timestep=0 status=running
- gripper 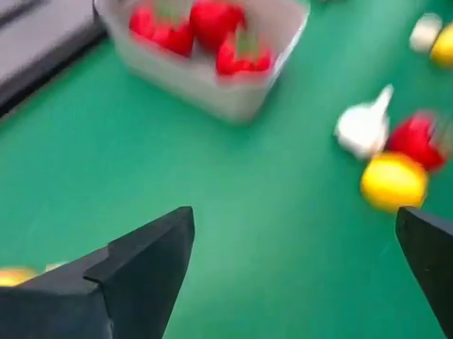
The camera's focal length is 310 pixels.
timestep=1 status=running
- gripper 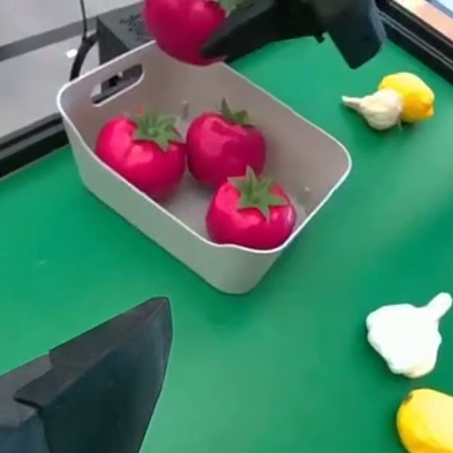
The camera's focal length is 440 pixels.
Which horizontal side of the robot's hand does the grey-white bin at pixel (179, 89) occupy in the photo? left
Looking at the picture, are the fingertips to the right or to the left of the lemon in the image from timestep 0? left
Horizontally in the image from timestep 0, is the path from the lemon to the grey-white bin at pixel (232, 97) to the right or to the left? left
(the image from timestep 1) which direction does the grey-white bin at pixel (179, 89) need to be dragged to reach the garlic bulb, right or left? right
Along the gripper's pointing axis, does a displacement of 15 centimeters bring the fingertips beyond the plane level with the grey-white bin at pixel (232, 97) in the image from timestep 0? no
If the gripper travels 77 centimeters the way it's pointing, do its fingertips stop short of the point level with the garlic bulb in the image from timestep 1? no
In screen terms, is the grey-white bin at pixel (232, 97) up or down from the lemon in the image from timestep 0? up
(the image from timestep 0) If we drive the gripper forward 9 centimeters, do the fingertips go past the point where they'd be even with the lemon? no
